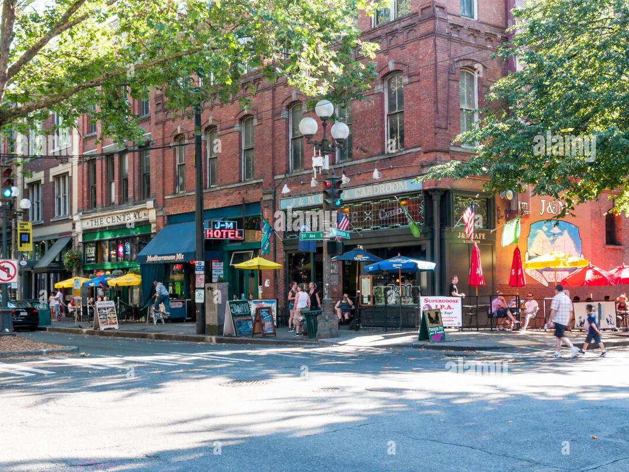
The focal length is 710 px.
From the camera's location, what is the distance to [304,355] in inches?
649

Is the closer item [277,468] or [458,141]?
[277,468]

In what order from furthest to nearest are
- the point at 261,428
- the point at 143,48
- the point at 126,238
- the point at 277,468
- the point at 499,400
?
1. the point at 126,238
2. the point at 143,48
3. the point at 499,400
4. the point at 261,428
5. the point at 277,468

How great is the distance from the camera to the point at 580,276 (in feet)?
85.1

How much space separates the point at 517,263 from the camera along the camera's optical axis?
23186mm

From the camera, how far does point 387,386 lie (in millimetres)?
10740

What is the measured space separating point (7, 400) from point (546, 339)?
48.3 ft

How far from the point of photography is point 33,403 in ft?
30.6

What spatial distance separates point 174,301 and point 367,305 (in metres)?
10.6

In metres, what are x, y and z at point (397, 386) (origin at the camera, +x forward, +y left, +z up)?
(10.76, -1.27, -2.30)

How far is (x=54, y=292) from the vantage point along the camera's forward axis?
4146 cm

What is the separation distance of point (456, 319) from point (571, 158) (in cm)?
564

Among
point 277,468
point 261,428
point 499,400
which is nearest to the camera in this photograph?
point 277,468

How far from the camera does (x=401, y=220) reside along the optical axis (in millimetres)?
24290

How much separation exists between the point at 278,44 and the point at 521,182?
316 inches

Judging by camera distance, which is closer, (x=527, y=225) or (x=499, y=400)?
(x=499, y=400)

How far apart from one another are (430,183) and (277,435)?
16.9 m

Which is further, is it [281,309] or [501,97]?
[281,309]

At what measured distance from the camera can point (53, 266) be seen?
41.0 meters

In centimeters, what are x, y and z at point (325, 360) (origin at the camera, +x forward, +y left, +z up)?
(1509, -23, -268)

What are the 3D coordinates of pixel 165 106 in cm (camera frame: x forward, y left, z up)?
(3410, 719, 625)

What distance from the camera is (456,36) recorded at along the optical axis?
24.3 metres

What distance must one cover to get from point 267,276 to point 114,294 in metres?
11.7
